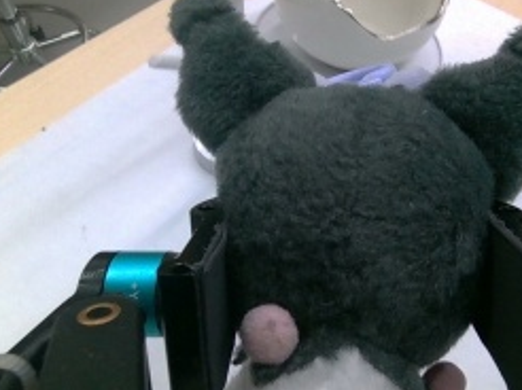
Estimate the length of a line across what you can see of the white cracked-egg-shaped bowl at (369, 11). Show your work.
True size ≈ 12.2 cm
Edge pixels: (279, 11), (442, 11)
Apparent size = 442 - 279 = 163 px
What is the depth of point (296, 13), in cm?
33.4
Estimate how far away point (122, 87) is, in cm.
36.7
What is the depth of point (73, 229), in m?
0.297
